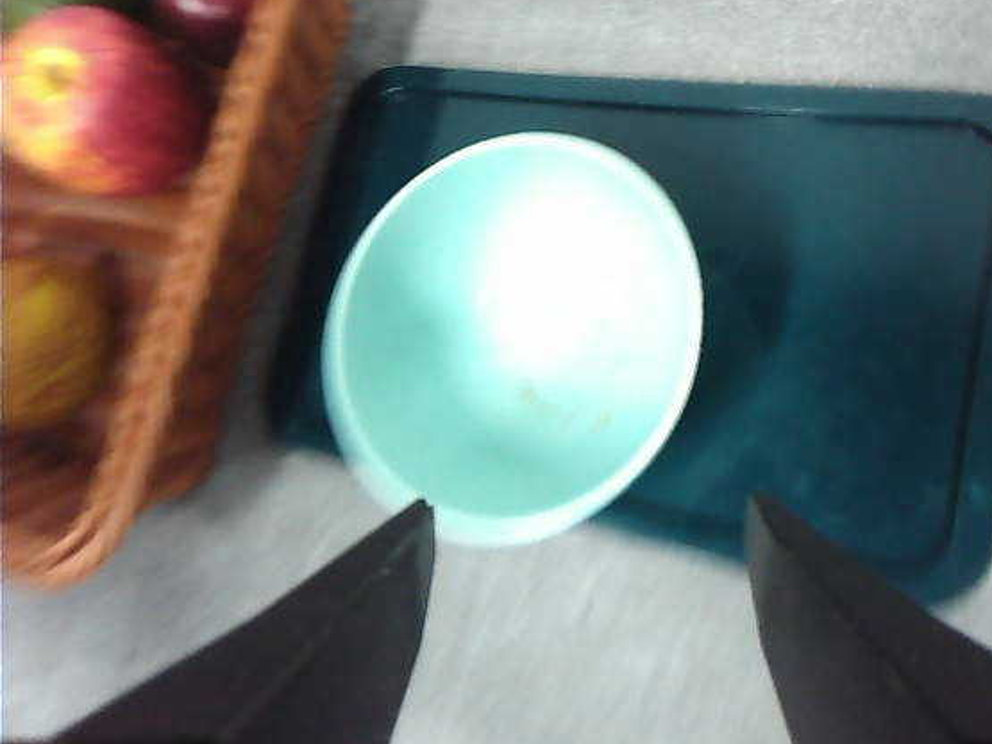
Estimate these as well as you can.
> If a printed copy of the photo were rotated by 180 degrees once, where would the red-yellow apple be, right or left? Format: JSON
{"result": "right"}
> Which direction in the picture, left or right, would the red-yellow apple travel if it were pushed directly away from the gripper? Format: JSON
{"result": "left"}
